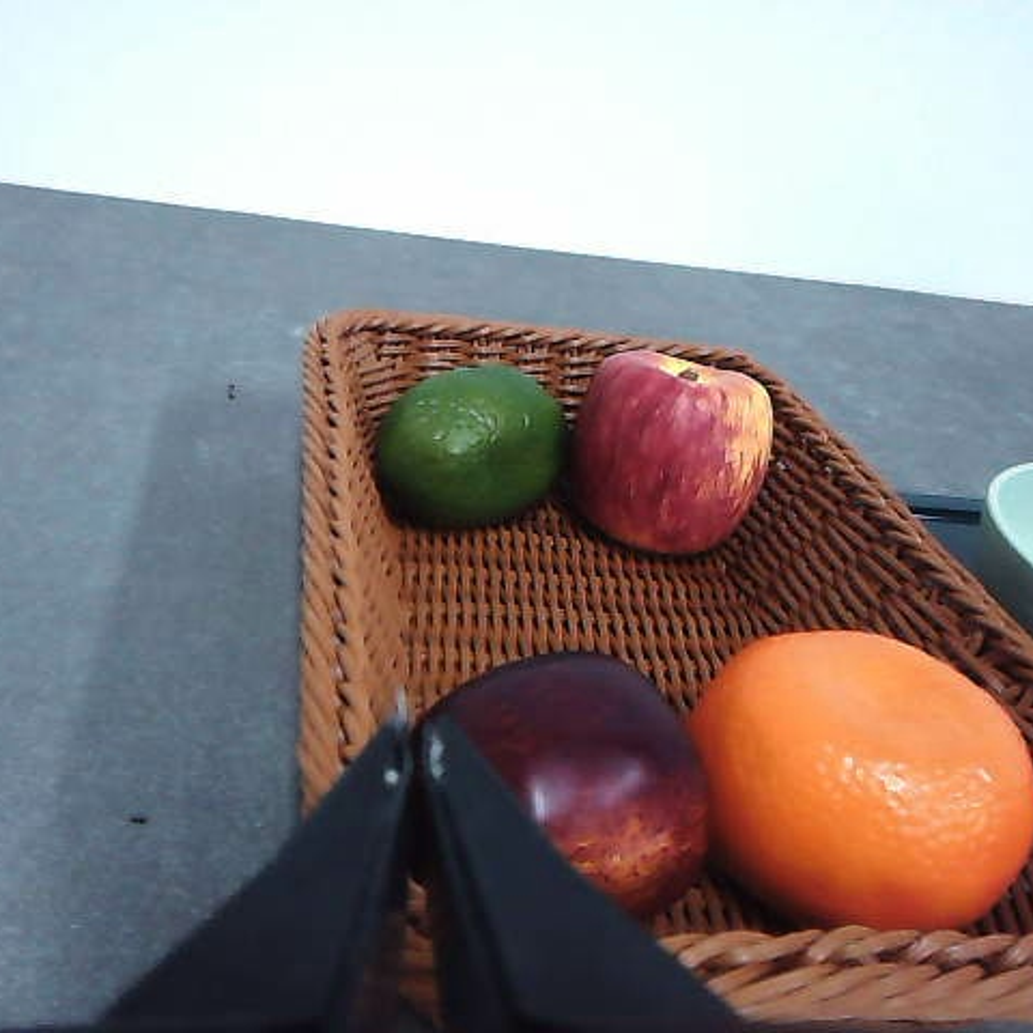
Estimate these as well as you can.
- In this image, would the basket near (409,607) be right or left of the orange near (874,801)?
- left
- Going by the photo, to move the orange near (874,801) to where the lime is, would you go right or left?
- left
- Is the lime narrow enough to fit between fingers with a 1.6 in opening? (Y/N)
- N
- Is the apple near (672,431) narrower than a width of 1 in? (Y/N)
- N
